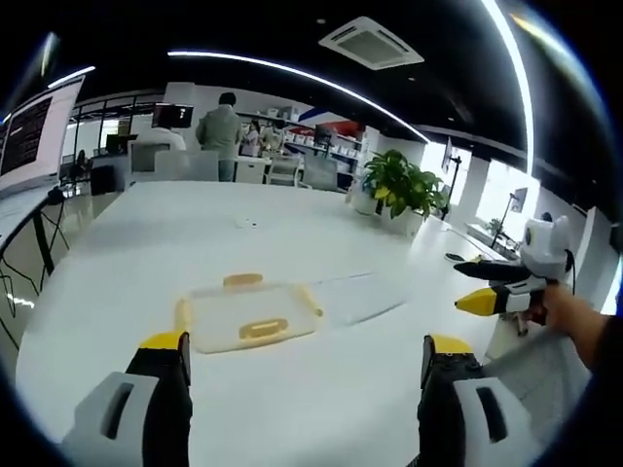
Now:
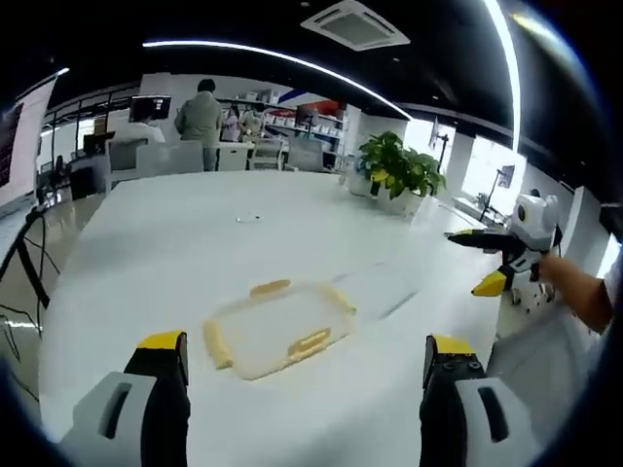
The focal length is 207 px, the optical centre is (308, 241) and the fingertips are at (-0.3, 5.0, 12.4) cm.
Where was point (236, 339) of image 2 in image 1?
[202, 318]
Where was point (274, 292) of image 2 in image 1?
[247, 285]
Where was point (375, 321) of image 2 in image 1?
[343, 325]
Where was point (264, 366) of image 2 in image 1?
[219, 344]
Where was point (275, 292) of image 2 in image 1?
[248, 285]
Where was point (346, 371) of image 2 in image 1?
[298, 364]
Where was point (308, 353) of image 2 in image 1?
[263, 341]
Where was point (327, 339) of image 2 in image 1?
[284, 331]
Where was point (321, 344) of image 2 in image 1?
[278, 335]
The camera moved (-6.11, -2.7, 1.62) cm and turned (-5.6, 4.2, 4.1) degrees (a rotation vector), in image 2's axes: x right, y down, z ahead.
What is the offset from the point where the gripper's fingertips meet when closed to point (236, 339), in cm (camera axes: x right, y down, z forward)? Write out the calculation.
In image 1: (202, 318)
Lens distortion: too large to triangulate
Estimated depth ≈ 21.3 cm
Right of the camera ≈ -8.4 cm
Down from the camera ≈ 11.6 cm
Offset = (right, down, depth) - fingertips = (-8.4, 11.6, 21.3) - (-0.3, 5.0, 12.4) = (-8.1, 6.6, 8.9) cm
Between the fingers? no
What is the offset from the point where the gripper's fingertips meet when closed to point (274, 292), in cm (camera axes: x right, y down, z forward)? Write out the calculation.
In image 1: (247, 285)
Lens distortion: small
Without the rotation = (247, 285) rotated by (5.6, -4.2, -4.1) degrees = (234, 270)
Parallax in x = 234 - 274 = -40 px
Pixels from centre = 234 - 308 = -74 px
Depth = (focal length · move right - pixels from centre · move ahead) / parallax = (207 · (-6.11) - (-74) · 1.62) / (-40) = (-1264.77 - (-119.88)) / (-40) = -1144.89 / (-40) = 28.6 cm
Right of the camera ≈ -4.7 cm
Down from the camera ≈ 7.3 cm
Offset = (right, down, depth) - fingertips = (-4.7, 7.3, 28.6) - (-0.3, 5.0, 12.4) = (-4.4, 2.3, 16.2) cm
Between the fingers? no
